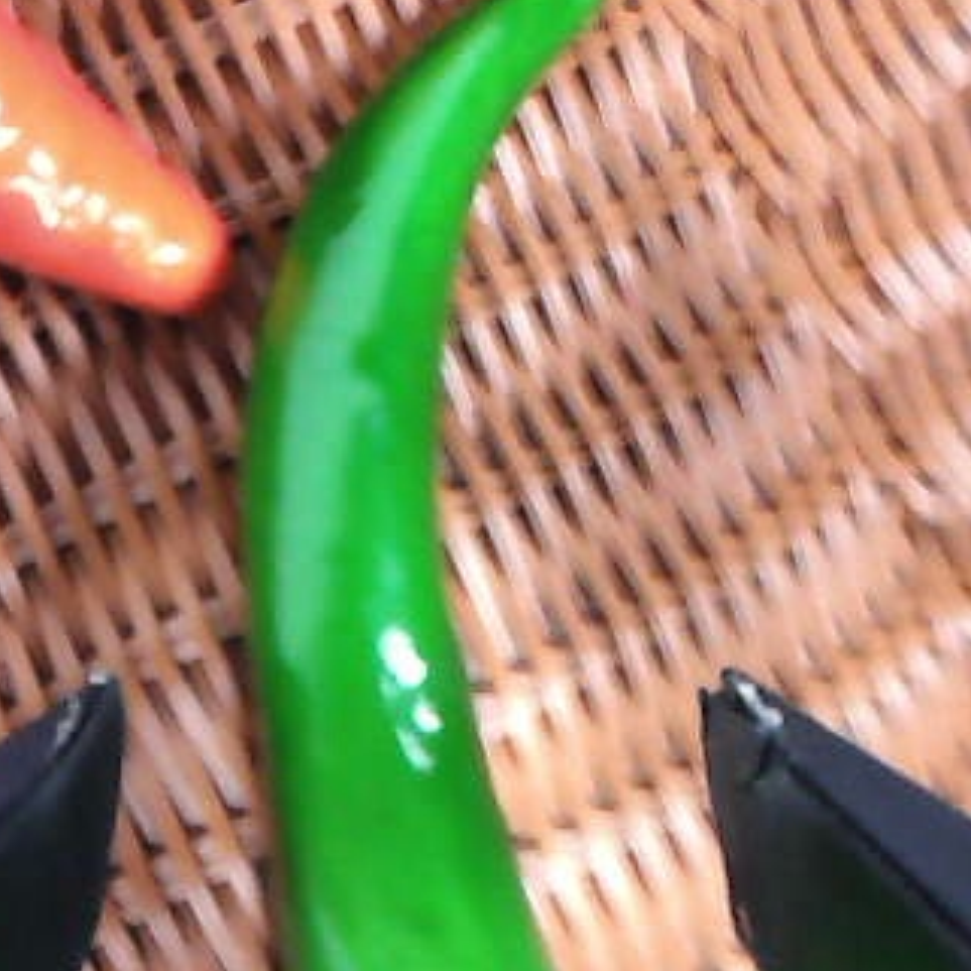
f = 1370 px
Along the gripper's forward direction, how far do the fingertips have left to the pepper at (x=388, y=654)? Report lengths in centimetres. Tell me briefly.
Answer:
Roughly 1.1 cm ahead of the tips.
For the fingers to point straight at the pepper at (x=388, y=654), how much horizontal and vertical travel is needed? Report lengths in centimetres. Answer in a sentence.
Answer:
Go 0.3 cm to the left and 0.1 cm up.
